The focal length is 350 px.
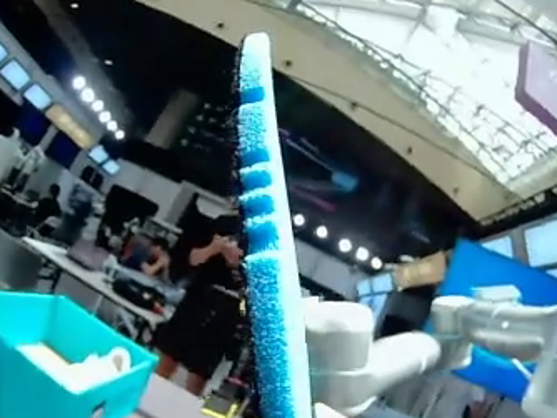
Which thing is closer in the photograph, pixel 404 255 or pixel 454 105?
pixel 454 105

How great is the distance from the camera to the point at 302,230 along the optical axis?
6.202 m

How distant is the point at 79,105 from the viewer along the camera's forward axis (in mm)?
5851

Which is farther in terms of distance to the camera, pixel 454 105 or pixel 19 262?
pixel 454 105

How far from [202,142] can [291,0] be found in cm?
307.2

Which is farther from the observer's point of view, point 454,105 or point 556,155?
point 454,105

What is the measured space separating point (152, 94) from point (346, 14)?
3669 millimetres

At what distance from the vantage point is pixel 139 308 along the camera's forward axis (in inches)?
79.06

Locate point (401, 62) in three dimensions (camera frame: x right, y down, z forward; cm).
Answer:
(195.2, -251.1, 527.6)

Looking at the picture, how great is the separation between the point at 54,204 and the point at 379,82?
5685mm

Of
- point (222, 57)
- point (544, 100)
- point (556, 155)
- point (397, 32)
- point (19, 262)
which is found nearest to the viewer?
point (19, 262)

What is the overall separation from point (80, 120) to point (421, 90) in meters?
6.042

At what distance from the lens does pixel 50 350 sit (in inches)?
26.79

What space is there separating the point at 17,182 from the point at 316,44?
553.0 centimetres

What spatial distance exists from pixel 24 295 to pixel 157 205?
5.580 m

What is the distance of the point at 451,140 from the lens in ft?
18.505

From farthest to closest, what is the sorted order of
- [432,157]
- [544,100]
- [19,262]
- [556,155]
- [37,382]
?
1. [432,157]
2. [556,155]
3. [544,100]
4. [19,262]
5. [37,382]

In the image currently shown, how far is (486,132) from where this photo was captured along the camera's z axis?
497.9 cm

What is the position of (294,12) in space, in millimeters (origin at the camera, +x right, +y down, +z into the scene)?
(226, -3656, 5787)

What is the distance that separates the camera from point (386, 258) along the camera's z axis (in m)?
6.037

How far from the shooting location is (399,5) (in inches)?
174.70

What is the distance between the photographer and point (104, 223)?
5726 millimetres

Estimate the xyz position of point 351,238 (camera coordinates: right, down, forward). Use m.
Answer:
(1.270, 0.514, 6.098)
